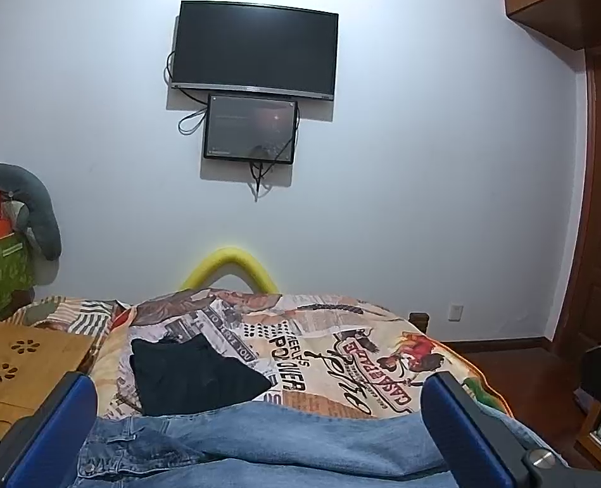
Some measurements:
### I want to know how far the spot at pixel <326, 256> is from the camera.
roughly 1.95 m

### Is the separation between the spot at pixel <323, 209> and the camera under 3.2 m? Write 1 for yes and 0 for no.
1

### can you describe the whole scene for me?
a bed with a colourful printed cover has some blue denim and a black piece of clothing lying on it, with a wooden surface with flower-shaped cutouts on the left. two dark screens hang one above the other on a plain pale wall, with cables dangling from them. there's a dark reddish floor and a brown wooden door frame on the right, and blue gripper jaws poke in at the bottom corners.

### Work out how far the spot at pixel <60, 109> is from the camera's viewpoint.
roughly 1.56 m

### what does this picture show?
it shows a bedroom with clothes lying on a patterned bedspread and two screens mounted on the wall, seen between the jaws of a gripper.

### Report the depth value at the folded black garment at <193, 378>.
roughly 0.74 m

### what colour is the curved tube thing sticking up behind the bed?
it's yellow.

